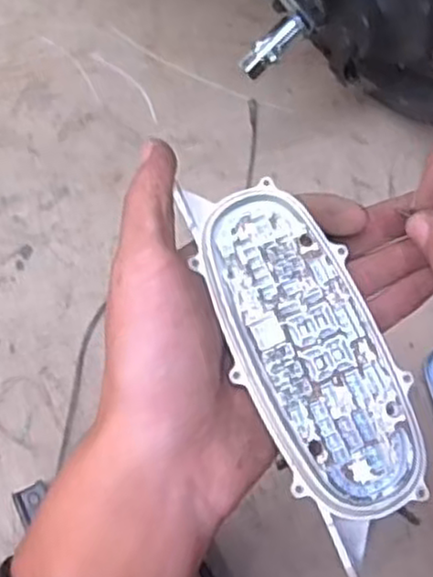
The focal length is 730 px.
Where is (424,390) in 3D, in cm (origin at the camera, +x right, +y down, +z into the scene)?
(21.4, 10.4, 74.4)

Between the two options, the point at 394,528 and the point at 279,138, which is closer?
the point at 394,528

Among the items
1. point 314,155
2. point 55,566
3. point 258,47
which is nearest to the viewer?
point 55,566

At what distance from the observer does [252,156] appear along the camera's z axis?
84.4 cm

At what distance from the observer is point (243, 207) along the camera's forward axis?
28.1 centimetres

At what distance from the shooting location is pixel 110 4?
92.7cm

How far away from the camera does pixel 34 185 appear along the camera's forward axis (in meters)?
0.87

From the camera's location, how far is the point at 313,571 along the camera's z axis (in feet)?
2.37

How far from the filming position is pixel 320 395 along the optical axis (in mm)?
259

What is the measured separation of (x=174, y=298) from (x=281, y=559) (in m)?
0.55

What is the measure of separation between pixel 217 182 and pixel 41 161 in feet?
0.69

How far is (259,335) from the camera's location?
0.26m

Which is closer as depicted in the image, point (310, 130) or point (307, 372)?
point (307, 372)

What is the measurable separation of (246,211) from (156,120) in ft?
2.04

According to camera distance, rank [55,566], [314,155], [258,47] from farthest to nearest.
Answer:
[314,155], [258,47], [55,566]

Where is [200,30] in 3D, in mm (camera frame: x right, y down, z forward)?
(-19, -323, 897)

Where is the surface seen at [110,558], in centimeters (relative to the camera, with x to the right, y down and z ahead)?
(-3.3, 8.7, 24.6)

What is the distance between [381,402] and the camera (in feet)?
0.85

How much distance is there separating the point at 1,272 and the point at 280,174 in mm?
333

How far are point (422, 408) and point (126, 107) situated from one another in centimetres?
48.9

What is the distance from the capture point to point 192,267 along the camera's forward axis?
0.912 ft

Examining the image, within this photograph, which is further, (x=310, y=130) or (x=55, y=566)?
(x=310, y=130)
